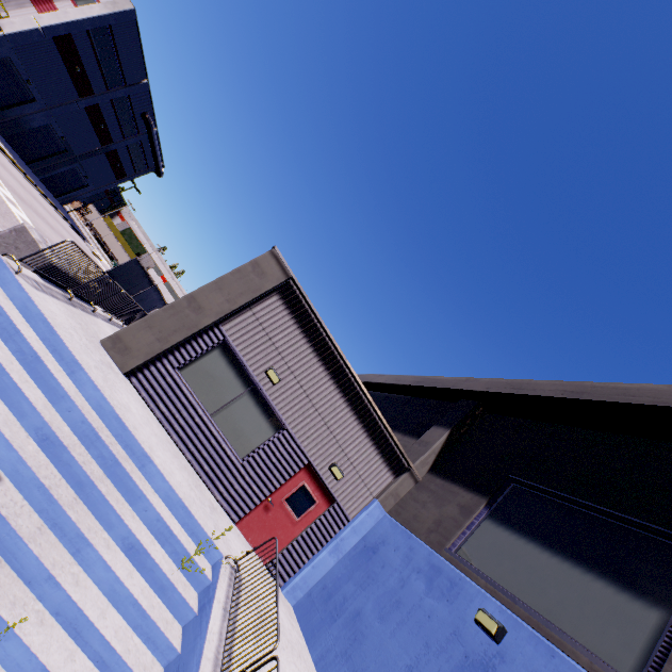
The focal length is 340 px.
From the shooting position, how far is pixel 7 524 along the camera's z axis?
12.5 ft

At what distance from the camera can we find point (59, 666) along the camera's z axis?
357cm

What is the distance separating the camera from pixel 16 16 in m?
26.1

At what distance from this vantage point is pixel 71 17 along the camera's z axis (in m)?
27.3

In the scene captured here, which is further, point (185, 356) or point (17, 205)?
point (17, 205)

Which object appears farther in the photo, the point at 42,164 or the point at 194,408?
the point at 42,164

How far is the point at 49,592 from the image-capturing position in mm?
3882

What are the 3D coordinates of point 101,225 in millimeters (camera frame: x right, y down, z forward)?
(-53052, -25029, 77074)

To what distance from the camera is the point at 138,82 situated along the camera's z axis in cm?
3617

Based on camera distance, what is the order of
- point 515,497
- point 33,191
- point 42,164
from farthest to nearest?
point 42,164, point 33,191, point 515,497

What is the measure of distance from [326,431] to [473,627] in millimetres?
5407

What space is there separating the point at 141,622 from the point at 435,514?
7138mm

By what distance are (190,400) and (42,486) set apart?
4.55 meters

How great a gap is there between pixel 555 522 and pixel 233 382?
27.2 feet

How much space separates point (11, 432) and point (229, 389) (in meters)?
5.14

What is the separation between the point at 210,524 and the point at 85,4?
41.7 meters

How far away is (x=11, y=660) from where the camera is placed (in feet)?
11.0

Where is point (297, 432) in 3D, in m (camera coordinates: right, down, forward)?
(-1.11, 2.80, 9.83)

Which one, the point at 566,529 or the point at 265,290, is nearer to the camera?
the point at 566,529

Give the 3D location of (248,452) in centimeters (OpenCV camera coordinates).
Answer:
(-242, 321, 941)

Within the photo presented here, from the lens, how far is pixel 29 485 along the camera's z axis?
4.29 meters

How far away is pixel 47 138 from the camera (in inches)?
1440

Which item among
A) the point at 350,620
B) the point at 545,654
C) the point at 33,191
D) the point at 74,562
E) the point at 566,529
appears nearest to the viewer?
the point at 74,562
